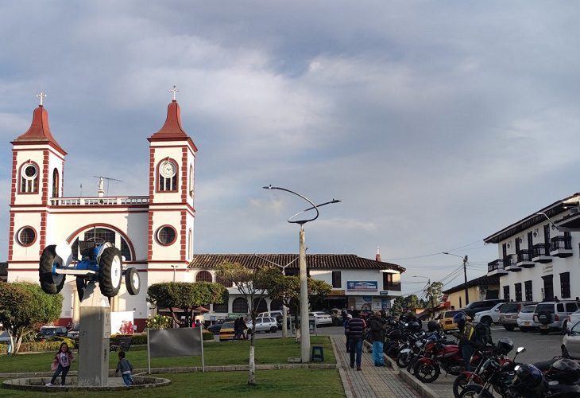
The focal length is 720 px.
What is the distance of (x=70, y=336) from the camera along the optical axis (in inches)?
1836

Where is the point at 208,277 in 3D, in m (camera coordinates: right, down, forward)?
(-7.46, 7.17, 66.06)

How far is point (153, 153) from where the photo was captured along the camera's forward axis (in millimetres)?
61438

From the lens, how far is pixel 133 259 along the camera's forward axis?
60031 millimetres

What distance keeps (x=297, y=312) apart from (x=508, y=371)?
2755 cm

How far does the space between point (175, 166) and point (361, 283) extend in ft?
73.2

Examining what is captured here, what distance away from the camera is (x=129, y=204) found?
6100cm

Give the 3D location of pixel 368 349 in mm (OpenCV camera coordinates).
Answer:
(3228, 6177, 29734)

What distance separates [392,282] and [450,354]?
5682 cm

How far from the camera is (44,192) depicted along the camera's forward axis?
60.9m

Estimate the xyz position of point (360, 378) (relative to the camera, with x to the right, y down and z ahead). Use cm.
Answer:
(180, 459, 1847)

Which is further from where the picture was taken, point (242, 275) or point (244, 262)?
point (244, 262)

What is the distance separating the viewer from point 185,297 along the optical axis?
46.4 metres

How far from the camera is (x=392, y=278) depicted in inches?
2901

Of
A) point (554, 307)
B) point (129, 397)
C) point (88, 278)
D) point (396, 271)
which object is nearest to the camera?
point (129, 397)

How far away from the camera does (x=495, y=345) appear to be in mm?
14977

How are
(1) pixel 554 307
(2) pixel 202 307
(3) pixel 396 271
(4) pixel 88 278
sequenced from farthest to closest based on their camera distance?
(3) pixel 396 271 → (2) pixel 202 307 → (1) pixel 554 307 → (4) pixel 88 278

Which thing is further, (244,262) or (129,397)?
(244,262)

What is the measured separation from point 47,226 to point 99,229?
4.25 metres

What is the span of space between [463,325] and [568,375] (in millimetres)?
5908

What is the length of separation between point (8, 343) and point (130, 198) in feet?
81.6

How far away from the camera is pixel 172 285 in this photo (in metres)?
47.1

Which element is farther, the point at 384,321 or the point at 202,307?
the point at 202,307
